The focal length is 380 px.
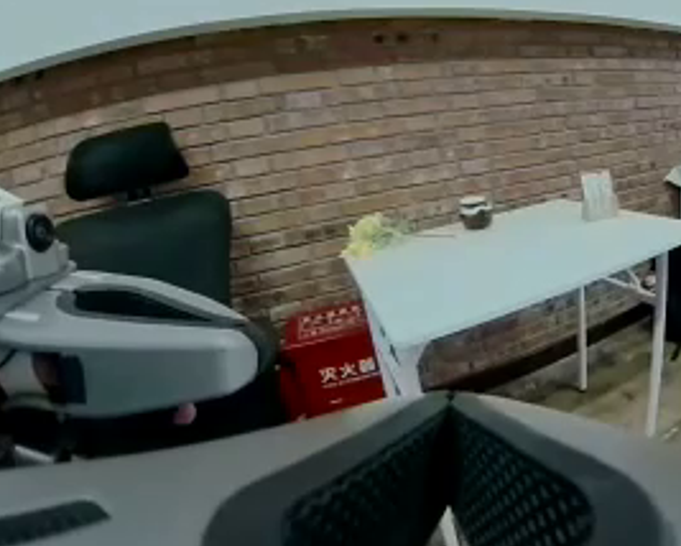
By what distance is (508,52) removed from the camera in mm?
1140

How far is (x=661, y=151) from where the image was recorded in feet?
4.28

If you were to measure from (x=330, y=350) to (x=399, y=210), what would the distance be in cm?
49.9

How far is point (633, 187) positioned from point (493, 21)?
973mm

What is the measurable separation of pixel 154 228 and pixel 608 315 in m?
1.81

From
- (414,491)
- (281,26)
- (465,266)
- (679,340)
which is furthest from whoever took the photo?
(679,340)

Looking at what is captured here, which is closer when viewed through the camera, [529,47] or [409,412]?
[409,412]

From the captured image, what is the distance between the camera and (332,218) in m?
1.25

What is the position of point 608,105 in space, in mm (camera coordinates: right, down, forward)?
(1075, -682, 1223)

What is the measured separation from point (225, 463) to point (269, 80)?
1.22 m

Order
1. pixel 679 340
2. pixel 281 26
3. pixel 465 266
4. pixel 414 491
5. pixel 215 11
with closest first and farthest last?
pixel 414 491, pixel 465 266, pixel 215 11, pixel 281 26, pixel 679 340

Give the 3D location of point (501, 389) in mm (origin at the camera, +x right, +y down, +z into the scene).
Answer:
(626, 492, 1468)

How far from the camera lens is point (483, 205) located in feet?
3.41

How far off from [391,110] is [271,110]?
376 mm

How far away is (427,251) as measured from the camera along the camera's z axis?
972 millimetres

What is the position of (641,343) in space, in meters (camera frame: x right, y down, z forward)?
(1.320, 0.373, 1.399)

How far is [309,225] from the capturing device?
1.25 metres

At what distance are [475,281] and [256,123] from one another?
0.82 meters

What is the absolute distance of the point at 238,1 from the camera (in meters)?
0.93

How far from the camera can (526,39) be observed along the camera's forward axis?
3.694ft

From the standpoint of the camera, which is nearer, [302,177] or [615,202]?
[615,202]

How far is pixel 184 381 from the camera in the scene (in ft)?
0.48

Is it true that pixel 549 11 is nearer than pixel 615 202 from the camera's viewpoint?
No
